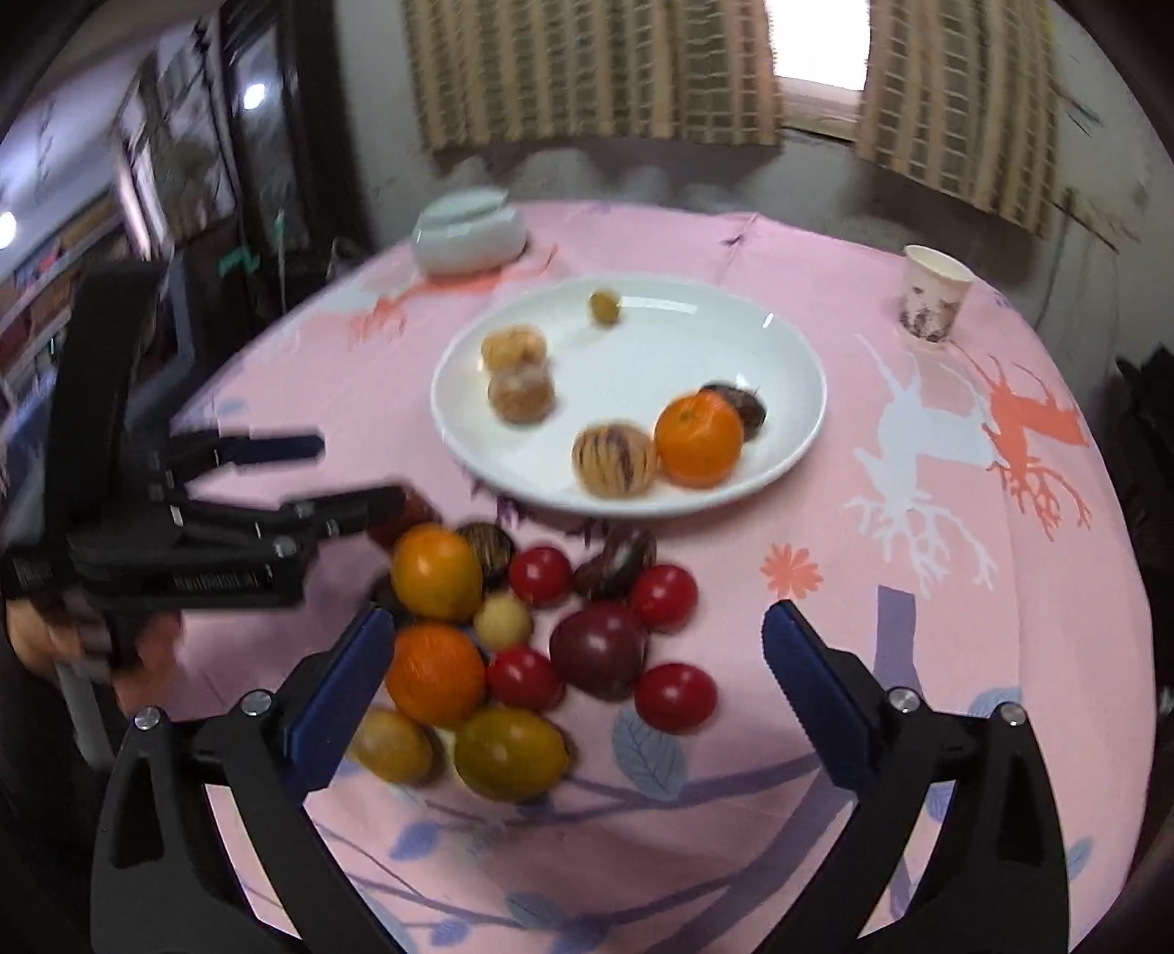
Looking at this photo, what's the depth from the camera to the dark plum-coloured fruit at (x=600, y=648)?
16 centimeters
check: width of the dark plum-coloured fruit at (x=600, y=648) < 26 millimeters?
no
